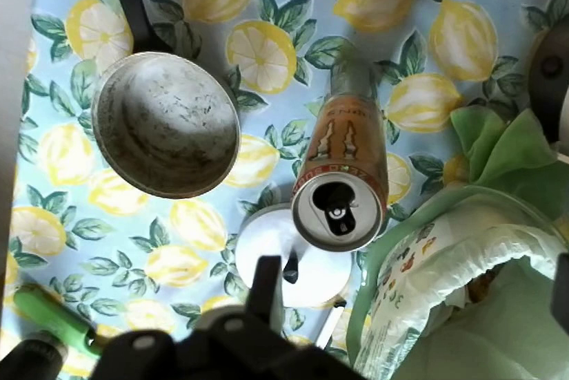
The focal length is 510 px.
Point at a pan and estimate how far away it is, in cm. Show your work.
Position in the image: (165, 124)
Edge pixels: (92, 125), (182, 57)
Size in pixels = √((182 - 92)² + (125 - 57)²) = 113 px
Real size ≈ 12.3 cm
Depth = focal length × real size / size in pixels = 510 × 12.3 / 113 = 55.5 cm
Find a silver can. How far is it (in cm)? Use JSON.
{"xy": [353, 77], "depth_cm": 48.0}
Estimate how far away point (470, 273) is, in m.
0.43
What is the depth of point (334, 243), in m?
0.31
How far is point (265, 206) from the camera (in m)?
0.64
